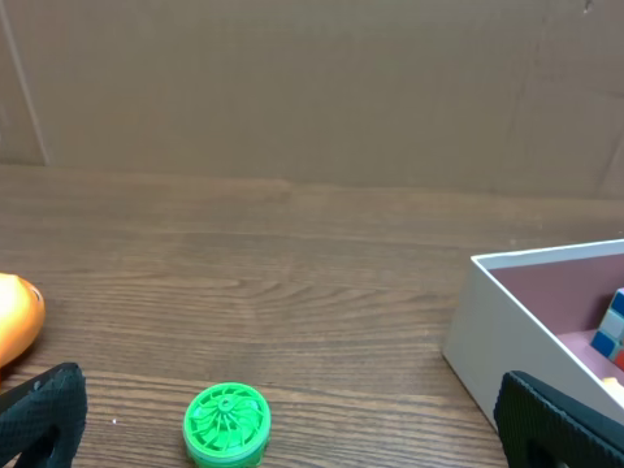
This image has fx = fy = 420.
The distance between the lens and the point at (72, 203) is 52.3 cm.
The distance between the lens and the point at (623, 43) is 50.7 cm.
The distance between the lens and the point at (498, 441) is 26.8 cm.
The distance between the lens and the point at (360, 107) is 55.5 cm.
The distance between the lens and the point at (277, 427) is 26.7 cm.
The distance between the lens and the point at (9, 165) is 61.9 cm.
